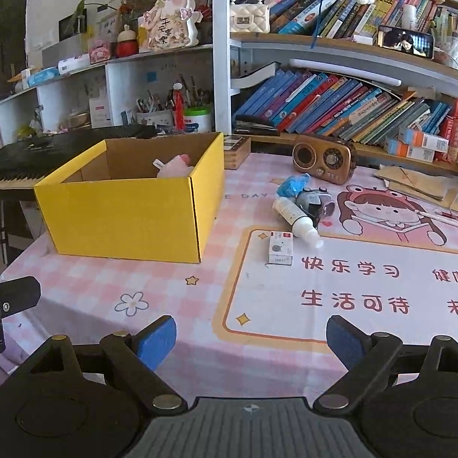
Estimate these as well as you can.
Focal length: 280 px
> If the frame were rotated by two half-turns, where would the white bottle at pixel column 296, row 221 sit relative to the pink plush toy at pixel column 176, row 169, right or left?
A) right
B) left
A
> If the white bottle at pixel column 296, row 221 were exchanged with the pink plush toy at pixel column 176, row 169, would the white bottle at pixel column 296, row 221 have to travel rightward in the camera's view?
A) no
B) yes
A
